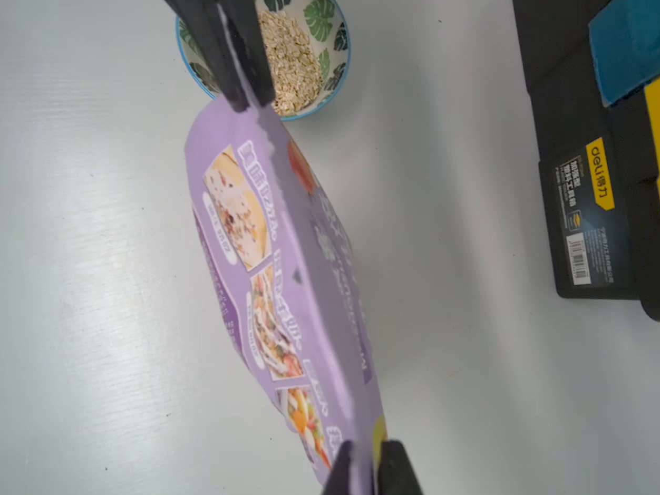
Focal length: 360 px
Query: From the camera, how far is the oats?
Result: Approx. 0.281 m.
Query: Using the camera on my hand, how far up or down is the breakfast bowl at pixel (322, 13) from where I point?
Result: Up: 0.122 m.
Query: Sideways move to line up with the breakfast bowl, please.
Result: Left: 0.040 m.
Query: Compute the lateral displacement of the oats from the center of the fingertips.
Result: Left: 0.064 m.
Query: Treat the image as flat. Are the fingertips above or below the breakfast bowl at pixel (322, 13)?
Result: Below.
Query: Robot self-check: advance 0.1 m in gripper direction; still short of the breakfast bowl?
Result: Yes.
